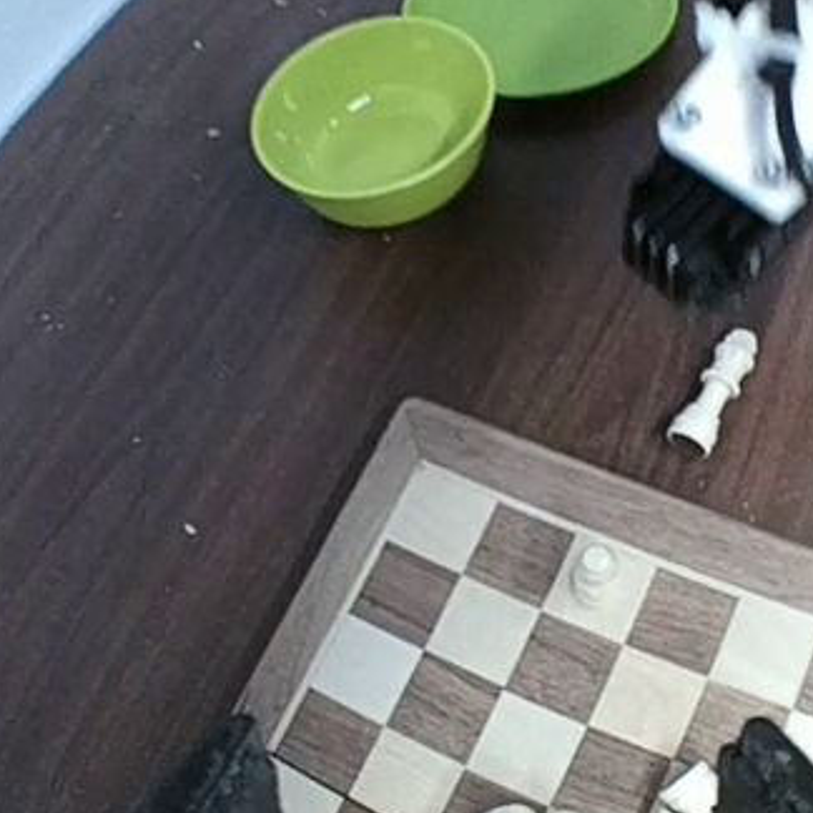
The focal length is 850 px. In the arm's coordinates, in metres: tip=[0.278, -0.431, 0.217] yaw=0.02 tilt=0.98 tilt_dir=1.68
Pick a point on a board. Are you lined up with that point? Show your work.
Board: at (435, 683)
Spot straight below the gripper: (575, 778)
Gap right in the image ~ -0.046 m
Gap up in the image ~ 0.033 m
Image right, in the arm's axes = (cos(yaw), sin(yaw)) = (cos(0.02), sin(0.02)) = (1.000, 0.020)
Image up, in the arm's axes = (-sin(yaw), cos(yaw)) = (-0.020, 1.000)
Move = gap right * image right + gap up * image up = -0.046 * (1.000, 0.020) + 0.033 * (-0.020, 1.000) = (-0.047, 0.032) m
Goal = tip + move = (0.278, -0.431) + (-0.047, 0.032) = (0.231, -0.399) m
Distance to move = sqrt((-0.047)**2 + 0.032**2) = 0.057 m
Lined up (within 0.02 m)? 0.057 >= 0.02, so no
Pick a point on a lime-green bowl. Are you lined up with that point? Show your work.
Lime-green bowl: at (370, 124)
Spot straight below the gripper: (575, 778)
Gap right in the image ~ -0.089 m
Gap up in the image ~ 0.297 m
Image right, in the arm's axes = (cos(yaw), sin(yaw)) = (cos(0.02), sin(0.02)) = (1.000, 0.020)
Image up, in the arm's axes = (-sin(yaw), cos(yaw)) = (-0.020, 1.000)
Move = gap right * image right + gap up * image up = -0.089 * (1.000, 0.020) + 0.297 * (-0.020, 1.000) = (-0.095, 0.295) m
Goal = tip + move = (0.278, -0.431) + (-0.095, 0.295) = (0.183, -0.136) m
Distance to move = sqrt((-0.095)**2 + 0.295**2) = 0.310 m
Lined up (within 0.02 m)? 0.310 >= 0.02, so no
